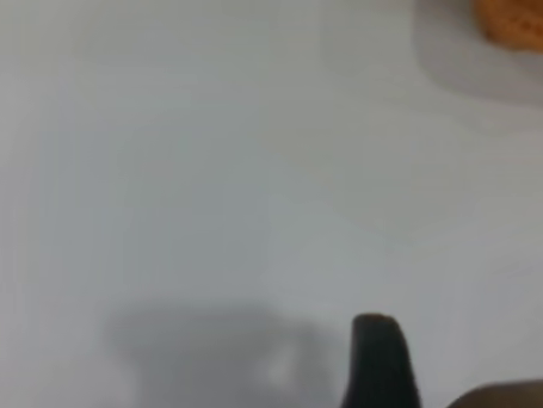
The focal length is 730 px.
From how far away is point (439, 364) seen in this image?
444 mm

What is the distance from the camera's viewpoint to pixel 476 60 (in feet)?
1.550

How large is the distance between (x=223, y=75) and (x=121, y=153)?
0.266 ft

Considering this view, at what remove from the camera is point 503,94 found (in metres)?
0.470

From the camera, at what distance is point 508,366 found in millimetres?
445

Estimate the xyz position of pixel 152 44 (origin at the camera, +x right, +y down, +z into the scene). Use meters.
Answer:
(-0.076, -0.102, 0.466)

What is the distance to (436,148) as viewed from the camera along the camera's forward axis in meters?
0.463

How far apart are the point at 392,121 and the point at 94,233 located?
0.198 m

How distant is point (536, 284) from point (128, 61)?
29.0 centimetres

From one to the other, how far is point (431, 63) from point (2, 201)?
11.07 inches

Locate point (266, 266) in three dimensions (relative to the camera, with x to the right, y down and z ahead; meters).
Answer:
(-0.003, 0.039, 0.448)

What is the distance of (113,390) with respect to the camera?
0.434 m

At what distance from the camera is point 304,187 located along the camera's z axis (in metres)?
0.456

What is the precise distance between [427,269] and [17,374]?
0.830 ft

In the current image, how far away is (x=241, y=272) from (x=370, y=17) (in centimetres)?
18.5

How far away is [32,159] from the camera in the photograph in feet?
1.483

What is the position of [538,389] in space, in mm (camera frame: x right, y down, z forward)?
(162, 113, 447)

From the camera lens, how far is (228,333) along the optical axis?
0.441 metres
